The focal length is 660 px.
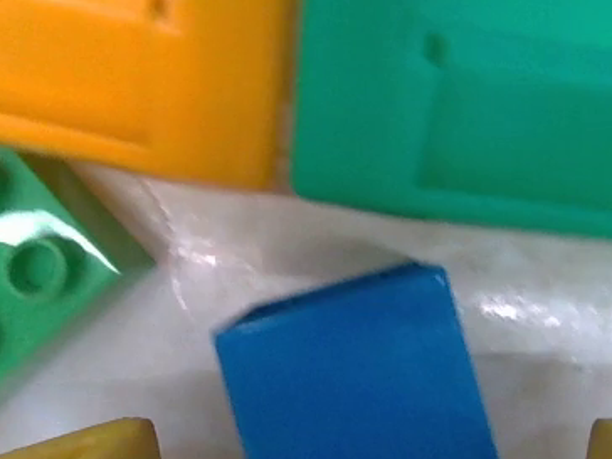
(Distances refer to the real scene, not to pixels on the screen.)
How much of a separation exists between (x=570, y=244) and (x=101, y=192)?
0.275ft

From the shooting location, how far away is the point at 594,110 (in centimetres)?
7.6

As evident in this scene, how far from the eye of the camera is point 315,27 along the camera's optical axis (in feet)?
0.236

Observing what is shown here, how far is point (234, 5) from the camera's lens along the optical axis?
0.072 metres

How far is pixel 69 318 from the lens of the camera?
0.333ft

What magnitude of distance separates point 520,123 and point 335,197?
0.026m

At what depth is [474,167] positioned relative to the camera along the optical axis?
8.3 cm

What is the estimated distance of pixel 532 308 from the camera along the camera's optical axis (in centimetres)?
11.5

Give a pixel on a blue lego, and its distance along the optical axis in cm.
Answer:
(353, 406), 8.6 cm

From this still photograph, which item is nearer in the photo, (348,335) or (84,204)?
(348,335)

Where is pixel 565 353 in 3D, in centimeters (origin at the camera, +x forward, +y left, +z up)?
(11.5, -4.6, -2.2)

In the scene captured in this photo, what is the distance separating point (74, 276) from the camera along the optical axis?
0.328 ft

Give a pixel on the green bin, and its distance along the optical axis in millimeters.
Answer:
(606, 26), 112 millimeters

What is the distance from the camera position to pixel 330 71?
0.076m

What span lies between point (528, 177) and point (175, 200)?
0.063 m

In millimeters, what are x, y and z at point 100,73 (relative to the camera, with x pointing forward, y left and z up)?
(85, 26, 20)

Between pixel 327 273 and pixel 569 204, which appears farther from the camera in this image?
pixel 327 273
